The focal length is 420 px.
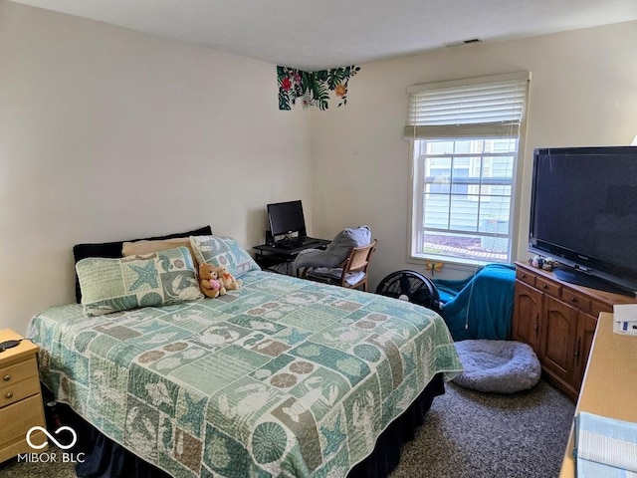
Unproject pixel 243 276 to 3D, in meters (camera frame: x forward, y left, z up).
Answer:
(3.29, 0.59, -0.29)

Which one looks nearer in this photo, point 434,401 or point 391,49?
point 434,401

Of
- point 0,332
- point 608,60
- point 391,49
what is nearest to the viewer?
point 0,332

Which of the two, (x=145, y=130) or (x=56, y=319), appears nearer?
(x=56, y=319)

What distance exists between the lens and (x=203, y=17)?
8.71ft

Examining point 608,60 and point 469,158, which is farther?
point 469,158

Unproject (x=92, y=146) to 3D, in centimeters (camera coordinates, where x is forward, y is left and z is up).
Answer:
(281, 151, 61)

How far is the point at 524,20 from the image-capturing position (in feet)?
9.20

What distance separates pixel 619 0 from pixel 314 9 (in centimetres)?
179

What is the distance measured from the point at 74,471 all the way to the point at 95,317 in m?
0.80

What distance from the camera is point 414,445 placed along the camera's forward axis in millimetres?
2281

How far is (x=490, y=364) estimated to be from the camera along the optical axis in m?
2.97

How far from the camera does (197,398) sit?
1677 millimetres

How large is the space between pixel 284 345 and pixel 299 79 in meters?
3.14

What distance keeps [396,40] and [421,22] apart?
1.51 ft

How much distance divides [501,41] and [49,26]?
319 cm

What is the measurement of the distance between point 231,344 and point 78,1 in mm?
2089

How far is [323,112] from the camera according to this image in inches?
176

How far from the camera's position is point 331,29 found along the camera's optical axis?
294cm

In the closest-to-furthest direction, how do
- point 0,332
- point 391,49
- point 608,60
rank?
1. point 0,332
2. point 608,60
3. point 391,49

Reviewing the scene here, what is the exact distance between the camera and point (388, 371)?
201 centimetres

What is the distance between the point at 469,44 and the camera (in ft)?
11.3

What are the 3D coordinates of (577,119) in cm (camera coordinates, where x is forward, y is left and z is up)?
(313, -193, 89)
